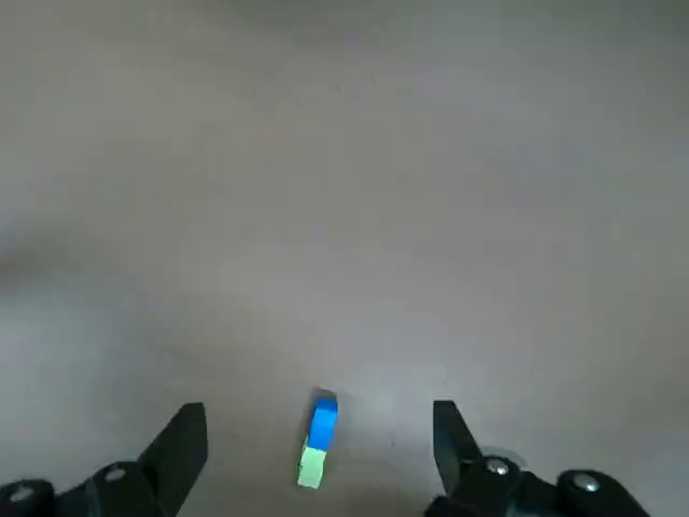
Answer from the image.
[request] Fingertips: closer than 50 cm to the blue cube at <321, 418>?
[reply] Yep
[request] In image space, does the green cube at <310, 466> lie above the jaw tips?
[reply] Nope
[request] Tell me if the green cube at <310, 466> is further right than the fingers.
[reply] Nope
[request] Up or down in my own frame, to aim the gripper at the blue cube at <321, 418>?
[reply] down
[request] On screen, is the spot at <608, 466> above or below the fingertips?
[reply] Below
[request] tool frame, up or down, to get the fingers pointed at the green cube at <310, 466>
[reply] down
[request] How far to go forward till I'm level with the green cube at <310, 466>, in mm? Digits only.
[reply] 206
